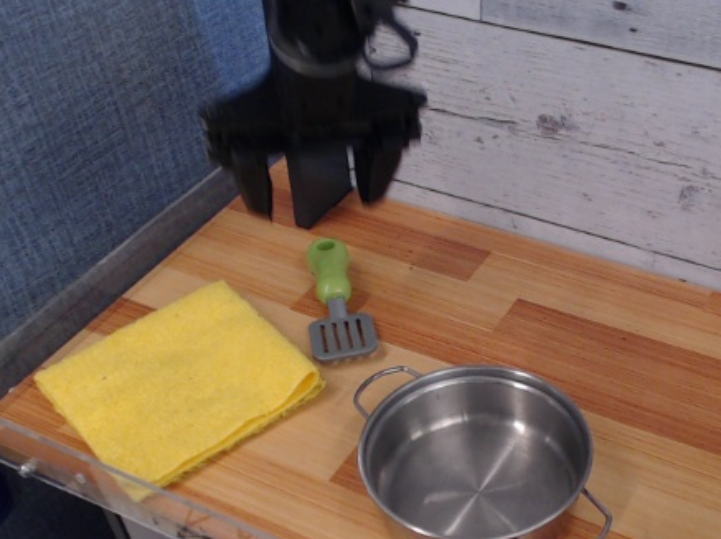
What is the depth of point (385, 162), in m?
0.478
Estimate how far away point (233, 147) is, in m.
0.452
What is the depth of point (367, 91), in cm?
46.0
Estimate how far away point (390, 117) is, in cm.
45.9
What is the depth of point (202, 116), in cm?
44.0
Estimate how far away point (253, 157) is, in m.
0.453
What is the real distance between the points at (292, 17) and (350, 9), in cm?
3.0
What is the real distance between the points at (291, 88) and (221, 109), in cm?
4.2
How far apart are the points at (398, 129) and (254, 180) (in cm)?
7.1
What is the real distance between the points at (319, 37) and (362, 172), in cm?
11.8
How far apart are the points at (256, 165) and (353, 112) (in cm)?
5.0
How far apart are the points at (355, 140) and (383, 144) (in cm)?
1.5
